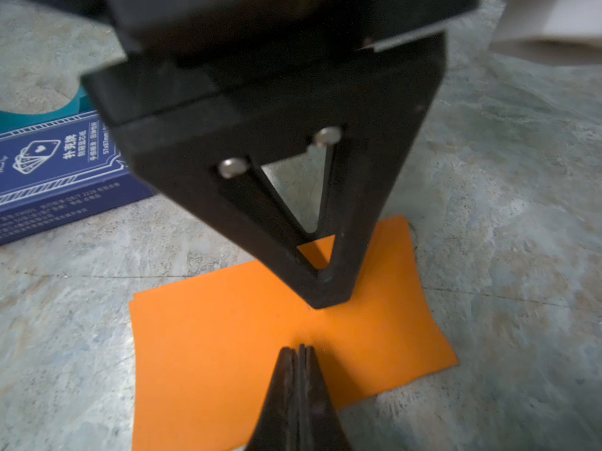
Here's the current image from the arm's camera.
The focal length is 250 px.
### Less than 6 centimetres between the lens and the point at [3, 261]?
No.

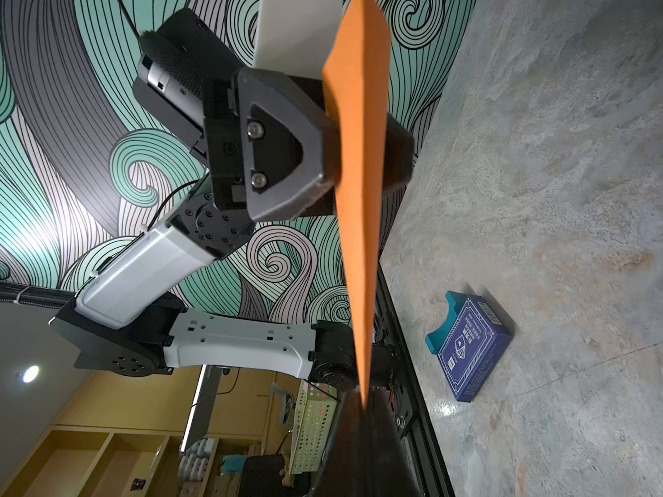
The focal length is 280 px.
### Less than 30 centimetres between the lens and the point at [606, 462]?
Yes.

